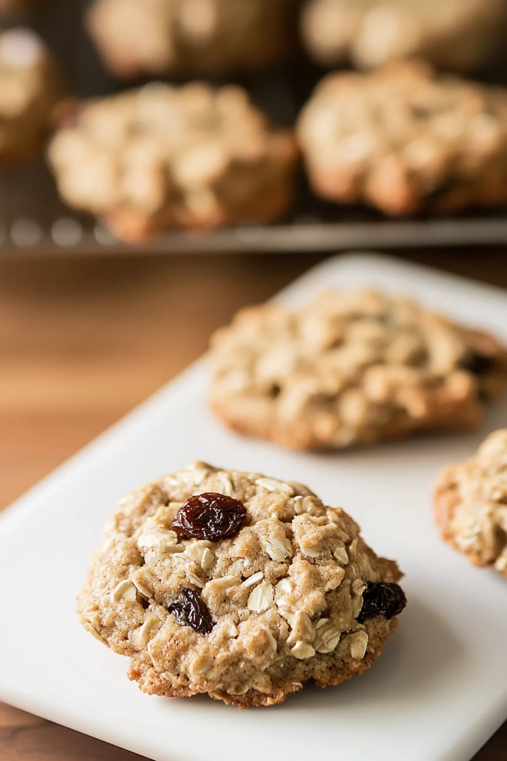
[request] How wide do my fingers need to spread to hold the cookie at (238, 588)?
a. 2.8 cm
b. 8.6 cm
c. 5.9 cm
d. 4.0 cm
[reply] c
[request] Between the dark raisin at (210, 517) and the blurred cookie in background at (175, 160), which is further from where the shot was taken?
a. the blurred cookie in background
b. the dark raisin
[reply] a
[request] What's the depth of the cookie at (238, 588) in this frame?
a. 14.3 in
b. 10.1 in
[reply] b
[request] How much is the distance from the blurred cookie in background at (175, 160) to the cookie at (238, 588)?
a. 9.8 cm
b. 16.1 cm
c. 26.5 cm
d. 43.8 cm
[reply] b
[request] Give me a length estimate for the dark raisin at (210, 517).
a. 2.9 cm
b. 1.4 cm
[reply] b
